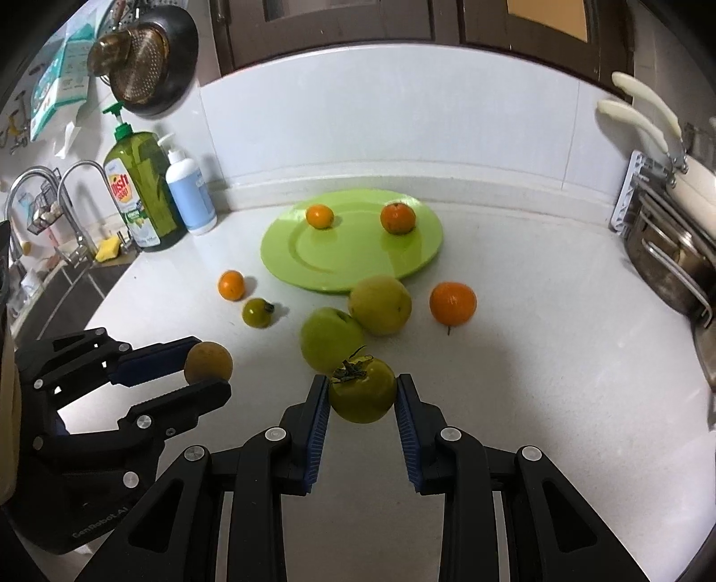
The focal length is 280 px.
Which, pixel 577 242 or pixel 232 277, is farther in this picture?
pixel 577 242

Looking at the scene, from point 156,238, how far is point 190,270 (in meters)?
0.134

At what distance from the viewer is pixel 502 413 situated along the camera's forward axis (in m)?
0.177

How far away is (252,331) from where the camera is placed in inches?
9.92

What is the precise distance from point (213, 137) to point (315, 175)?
20.1 cm

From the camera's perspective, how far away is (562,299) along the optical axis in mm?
245

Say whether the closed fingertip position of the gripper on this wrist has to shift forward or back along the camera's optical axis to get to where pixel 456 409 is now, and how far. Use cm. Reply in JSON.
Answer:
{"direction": "forward", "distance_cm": 5.6}

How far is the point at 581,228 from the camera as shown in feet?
1.110

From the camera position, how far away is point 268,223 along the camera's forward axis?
0.397 meters

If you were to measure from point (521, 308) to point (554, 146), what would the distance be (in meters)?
0.286

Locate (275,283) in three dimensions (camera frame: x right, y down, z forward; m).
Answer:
(-0.096, -0.027, 0.297)

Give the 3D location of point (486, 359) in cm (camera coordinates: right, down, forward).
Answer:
(10.3, 4.3, 21.1)

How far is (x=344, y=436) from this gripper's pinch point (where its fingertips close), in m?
0.075

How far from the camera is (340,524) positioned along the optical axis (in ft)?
0.447

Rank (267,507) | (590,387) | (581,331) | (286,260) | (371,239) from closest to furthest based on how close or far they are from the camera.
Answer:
(267,507)
(590,387)
(581,331)
(286,260)
(371,239)

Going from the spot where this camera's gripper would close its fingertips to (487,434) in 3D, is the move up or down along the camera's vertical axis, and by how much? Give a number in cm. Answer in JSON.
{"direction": "down", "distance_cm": 5.4}

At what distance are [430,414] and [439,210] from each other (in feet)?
1.157

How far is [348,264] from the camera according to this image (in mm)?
299

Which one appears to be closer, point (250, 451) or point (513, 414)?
point (250, 451)

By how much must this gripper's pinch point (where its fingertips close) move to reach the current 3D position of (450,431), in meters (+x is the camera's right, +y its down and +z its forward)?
(0.027, 0.003, -0.051)

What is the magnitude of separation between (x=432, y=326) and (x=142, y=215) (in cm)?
47.1

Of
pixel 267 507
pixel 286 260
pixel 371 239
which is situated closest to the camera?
pixel 267 507

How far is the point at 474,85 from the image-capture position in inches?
10.18

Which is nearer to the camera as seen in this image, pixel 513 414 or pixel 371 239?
pixel 513 414

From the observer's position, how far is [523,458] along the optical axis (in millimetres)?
61

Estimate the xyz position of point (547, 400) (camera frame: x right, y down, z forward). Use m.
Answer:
(0.149, 0.075, 0.176)

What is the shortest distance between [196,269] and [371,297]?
10.84 inches
